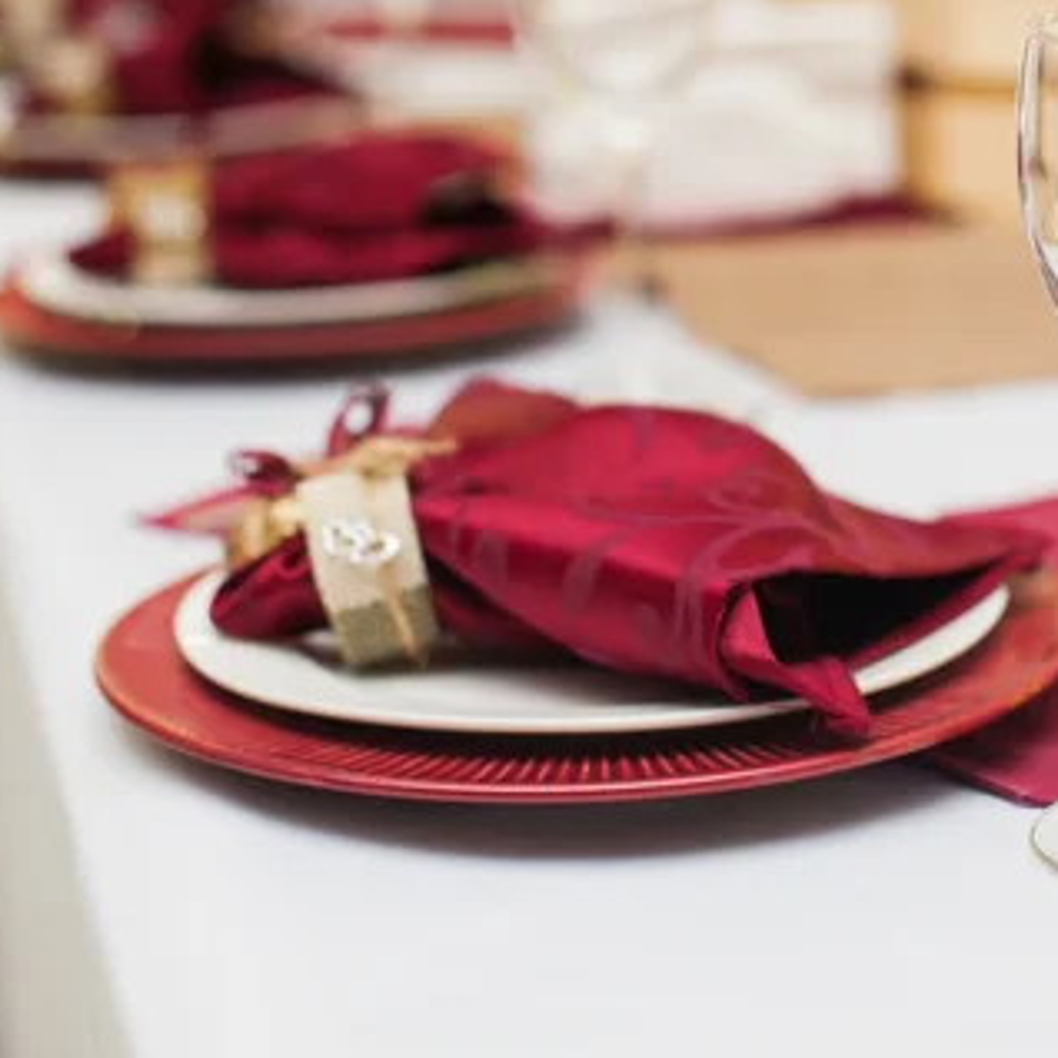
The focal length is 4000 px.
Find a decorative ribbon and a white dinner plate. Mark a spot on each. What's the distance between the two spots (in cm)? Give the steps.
Decorative ribbon: at (351, 533), depth ~ 122.0 cm
White dinner plate: at (514, 683), depth ~ 121.7 cm
Gap in the image plane ~ 6.7 cm
Depth gap = 122.0 - 121.7 = 0.3 cm
Total distance = sqrt(gap in the image plane**2 + depth gap**2) = sqrt(6.7**2 + 0.3**2) = 6.7 cm
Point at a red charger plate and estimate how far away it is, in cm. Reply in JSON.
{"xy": [590, 756], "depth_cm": 116.4}
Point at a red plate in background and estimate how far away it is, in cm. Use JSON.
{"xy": [281, 344], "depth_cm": 174.2}
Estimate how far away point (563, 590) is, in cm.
118.8
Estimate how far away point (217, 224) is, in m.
1.827
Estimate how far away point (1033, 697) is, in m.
1.227
